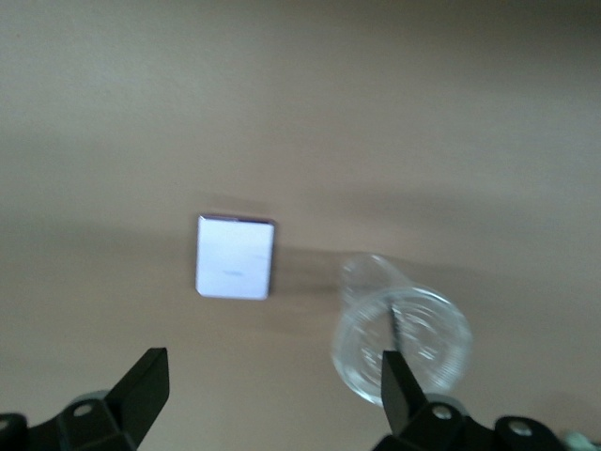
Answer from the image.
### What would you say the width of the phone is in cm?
7.9

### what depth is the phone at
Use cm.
38.9

